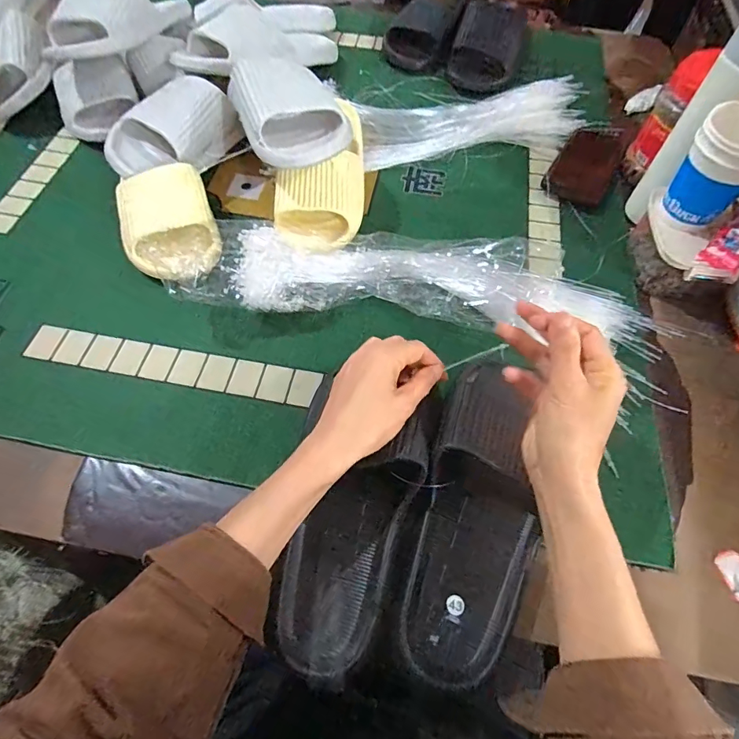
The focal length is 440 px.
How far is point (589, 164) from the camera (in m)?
0.594
